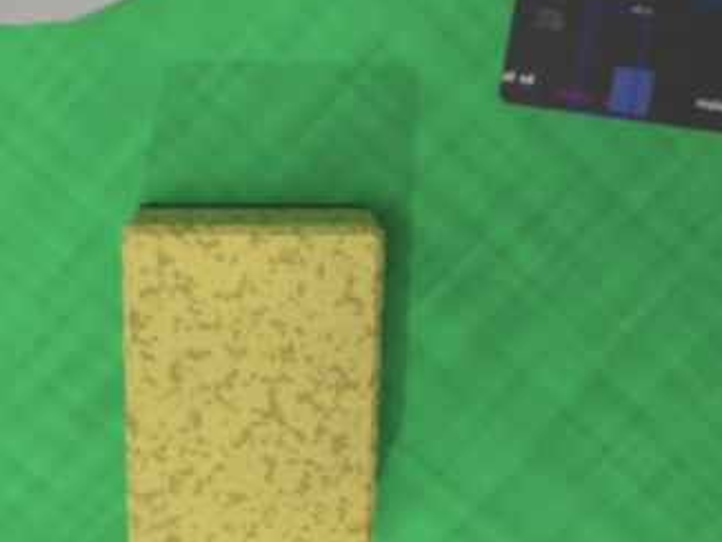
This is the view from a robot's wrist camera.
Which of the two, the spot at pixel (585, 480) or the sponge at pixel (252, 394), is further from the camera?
spot at pixel (585, 480)
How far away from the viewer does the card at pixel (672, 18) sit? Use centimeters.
24.2
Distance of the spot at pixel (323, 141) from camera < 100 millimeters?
no
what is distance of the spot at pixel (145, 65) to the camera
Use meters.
0.231
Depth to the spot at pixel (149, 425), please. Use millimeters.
228
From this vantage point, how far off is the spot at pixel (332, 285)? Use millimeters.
223
